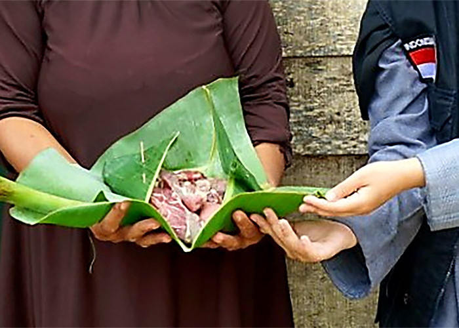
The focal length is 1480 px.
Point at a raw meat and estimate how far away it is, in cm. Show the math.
Pixel: (187, 200)
Opposite edges: (153, 205), (223, 194)
Size in the image = √((223 - 153)² + (205 - 194)²) = 71 px
True size ≈ 10.6 cm
Distance from the camera = focal length · true size / size in the image = 1480 · 10.6 / 71 = 221.0 cm
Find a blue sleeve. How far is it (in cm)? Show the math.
Pixel: (387, 145)
Opposite edges: (362, 296), (399, 42)
Size in the image = √((399 - 362)² + (296 - 42)²) = 257 px
True size ≈ 38.7 cm
Distance from the camera = focal length · true size / size in the image = 1480 · 38.7 / 257 = 222.9 cm
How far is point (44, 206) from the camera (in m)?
2.15
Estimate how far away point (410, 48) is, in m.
2.23
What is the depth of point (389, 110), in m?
2.25
